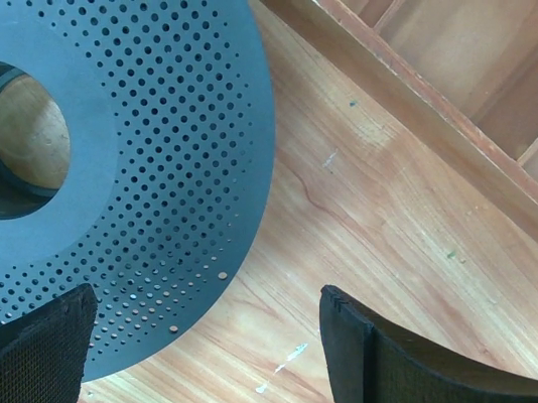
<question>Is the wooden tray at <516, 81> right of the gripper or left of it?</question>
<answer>right</answer>
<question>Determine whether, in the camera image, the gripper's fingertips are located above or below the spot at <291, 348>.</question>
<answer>above</answer>
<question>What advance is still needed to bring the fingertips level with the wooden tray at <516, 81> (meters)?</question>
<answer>0.113 metres</answer>
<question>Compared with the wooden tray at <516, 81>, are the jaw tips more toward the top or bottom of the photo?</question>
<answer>bottom</answer>
